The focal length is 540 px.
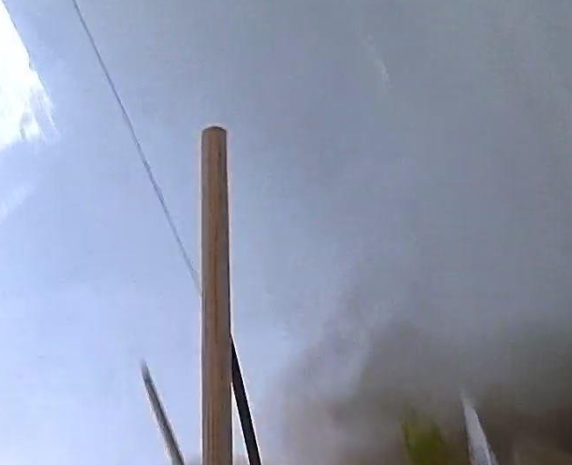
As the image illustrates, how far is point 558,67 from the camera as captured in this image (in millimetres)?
307

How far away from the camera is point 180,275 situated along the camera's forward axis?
1.306 ft

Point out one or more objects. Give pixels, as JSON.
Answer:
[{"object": "light wooden chopstick", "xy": [214, 355]}]

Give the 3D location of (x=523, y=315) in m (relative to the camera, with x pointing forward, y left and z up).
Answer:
(0.379, -0.180, -0.052)

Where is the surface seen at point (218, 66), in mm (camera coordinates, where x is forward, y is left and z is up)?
(335, 40, 108)

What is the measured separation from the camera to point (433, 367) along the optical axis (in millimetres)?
402

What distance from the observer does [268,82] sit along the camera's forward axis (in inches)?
13.28

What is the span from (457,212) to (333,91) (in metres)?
0.114

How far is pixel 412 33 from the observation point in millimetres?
312

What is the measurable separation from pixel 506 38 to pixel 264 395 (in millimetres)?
328

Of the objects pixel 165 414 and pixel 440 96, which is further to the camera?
pixel 165 414

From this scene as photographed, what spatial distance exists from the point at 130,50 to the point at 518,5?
0.244 meters

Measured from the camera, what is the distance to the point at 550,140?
327 mm

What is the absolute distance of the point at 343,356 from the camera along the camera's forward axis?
1.332 ft

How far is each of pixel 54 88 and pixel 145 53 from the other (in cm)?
7.0

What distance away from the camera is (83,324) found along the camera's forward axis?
0.422 m
